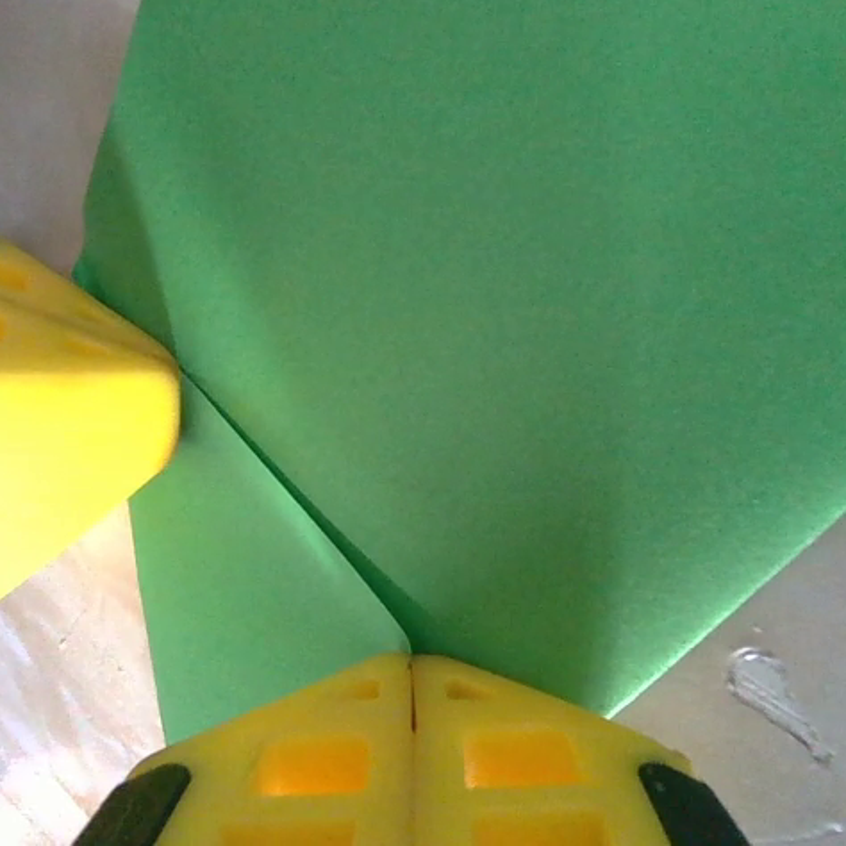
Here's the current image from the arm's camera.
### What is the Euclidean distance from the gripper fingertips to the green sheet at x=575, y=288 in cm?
5.6 cm

